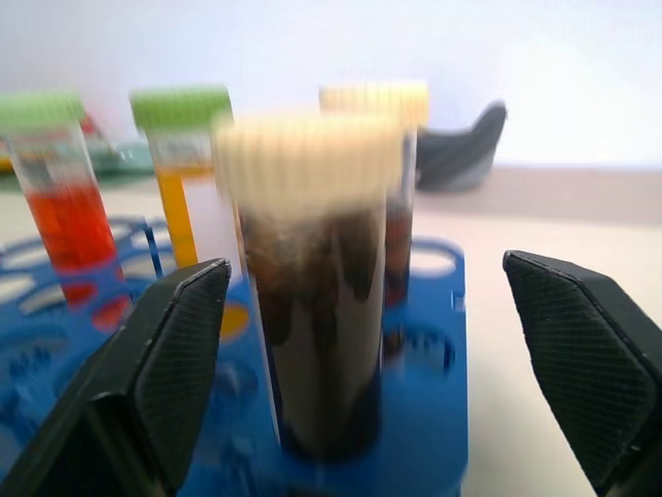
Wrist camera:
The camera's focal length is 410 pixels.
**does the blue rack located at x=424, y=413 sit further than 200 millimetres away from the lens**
Nope

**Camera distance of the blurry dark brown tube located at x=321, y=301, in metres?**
Somewhere near 0.079 metres.

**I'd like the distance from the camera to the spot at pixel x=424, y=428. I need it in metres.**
It's roughly 0.101 metres from the lens.

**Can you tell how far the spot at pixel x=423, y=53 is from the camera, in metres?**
Looks like 0.490 metres.

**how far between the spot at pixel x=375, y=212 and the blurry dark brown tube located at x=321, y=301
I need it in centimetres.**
That's roughly 2.0 centimetres.

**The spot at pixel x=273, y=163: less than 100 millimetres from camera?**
Yep

